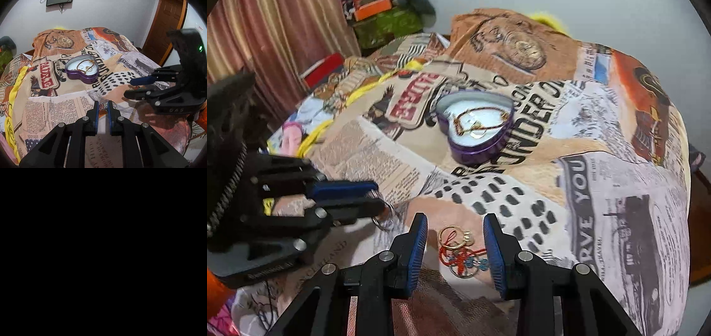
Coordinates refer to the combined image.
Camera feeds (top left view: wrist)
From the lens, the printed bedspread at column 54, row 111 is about 6in away.
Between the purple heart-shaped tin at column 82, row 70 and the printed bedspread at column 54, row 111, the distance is 5in.
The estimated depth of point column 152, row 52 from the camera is 65in.
